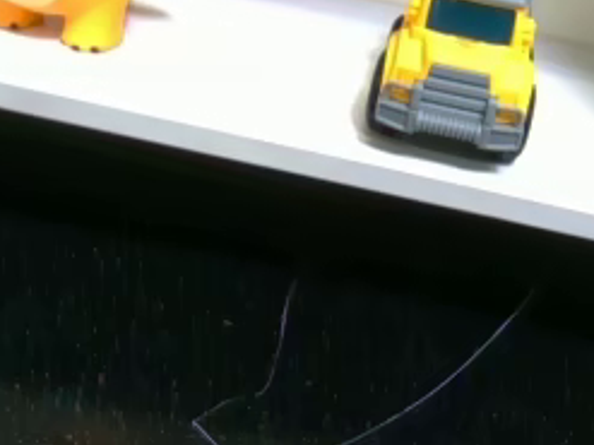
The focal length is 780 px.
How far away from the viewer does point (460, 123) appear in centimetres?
27.1

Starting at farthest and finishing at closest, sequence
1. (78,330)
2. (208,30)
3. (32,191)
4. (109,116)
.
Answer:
(32,191), (208,30), (78,330), (109,116)

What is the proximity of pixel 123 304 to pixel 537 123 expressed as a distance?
19.8 cm

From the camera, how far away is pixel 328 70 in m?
0.351

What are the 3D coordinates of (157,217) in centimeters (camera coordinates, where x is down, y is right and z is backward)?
(-0.2, -6.9, -41.0)

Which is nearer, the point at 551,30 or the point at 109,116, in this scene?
the point at 109,116

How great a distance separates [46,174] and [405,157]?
22.2cm

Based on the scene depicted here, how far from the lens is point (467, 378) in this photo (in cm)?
32.8

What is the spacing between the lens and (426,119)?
0.273 metres

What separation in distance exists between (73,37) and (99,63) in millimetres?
17

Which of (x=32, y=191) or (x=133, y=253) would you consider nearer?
(x=133, y=253)

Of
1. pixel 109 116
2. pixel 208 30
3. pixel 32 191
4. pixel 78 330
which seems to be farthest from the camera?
pixel 32 191

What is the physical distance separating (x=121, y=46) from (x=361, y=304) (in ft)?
0.505

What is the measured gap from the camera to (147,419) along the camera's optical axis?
0.971ft

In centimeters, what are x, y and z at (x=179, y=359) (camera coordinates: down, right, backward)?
(5.6, -4.7, -32.4)

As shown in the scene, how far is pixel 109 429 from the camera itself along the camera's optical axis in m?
0.291

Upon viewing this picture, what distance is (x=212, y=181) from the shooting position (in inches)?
17.44

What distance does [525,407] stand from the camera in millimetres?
315

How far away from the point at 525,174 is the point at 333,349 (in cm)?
11.2

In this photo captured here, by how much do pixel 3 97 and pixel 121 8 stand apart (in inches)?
2.48

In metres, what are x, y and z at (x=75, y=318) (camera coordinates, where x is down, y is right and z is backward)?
(0.041, -0.091, -0.340)

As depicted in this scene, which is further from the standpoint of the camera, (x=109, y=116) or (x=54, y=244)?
(x=54, y=244)

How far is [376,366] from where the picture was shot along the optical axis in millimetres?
330
